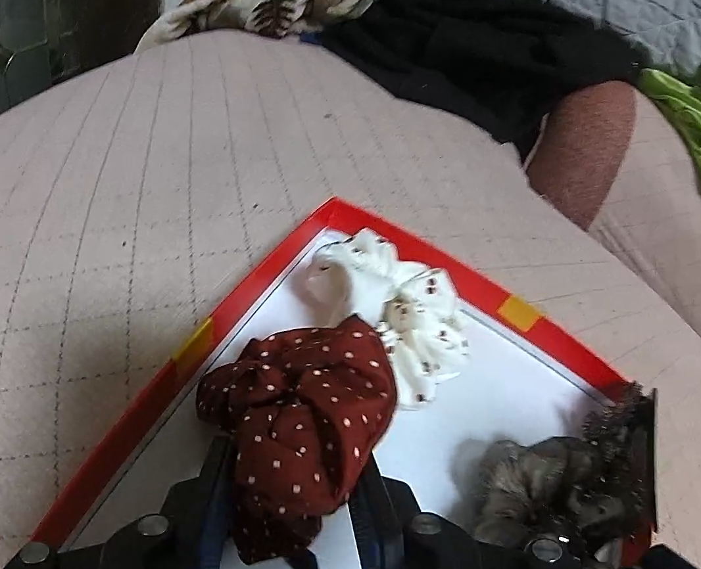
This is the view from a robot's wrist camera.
maroon polka-dot scrunchie (x, y): (305, 423)
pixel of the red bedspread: Not in view
camera range to the white spotted scrunchie: 18.8 cm
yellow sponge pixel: Not visible
